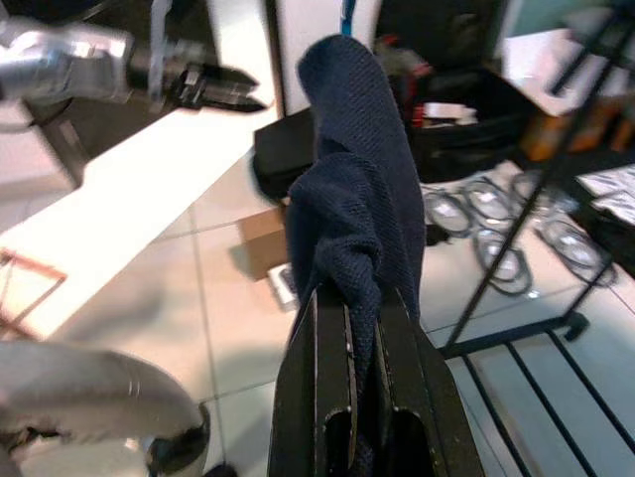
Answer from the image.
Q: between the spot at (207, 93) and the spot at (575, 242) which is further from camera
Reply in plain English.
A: The spot at (575, 242) lies farther out.
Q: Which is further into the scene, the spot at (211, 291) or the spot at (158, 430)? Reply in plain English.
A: It would be the spot at (211, 291).
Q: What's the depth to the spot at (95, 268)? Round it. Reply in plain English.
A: 47 inches or so.
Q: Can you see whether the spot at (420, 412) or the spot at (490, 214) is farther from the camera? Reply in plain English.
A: The farther one is the spot at (490, 214).
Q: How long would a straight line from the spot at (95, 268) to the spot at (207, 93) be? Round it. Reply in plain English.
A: Somewhere around 38 inches.
